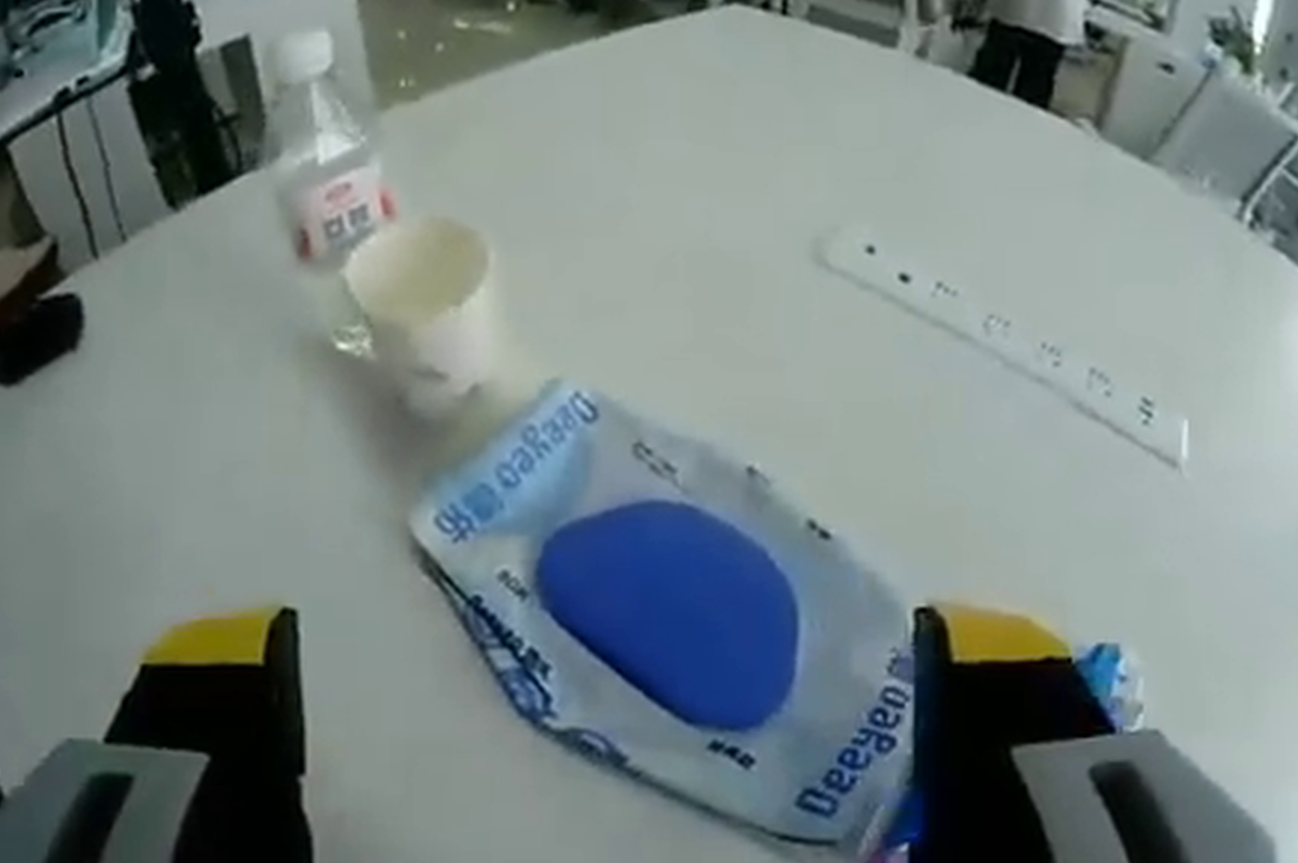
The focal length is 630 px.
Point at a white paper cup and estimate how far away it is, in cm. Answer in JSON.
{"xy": [421, 281], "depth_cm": 26.1}
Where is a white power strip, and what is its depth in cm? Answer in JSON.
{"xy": [855, 254], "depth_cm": 40.8}
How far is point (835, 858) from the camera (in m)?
0.15
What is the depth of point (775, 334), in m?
0.35
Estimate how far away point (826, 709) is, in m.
0.19
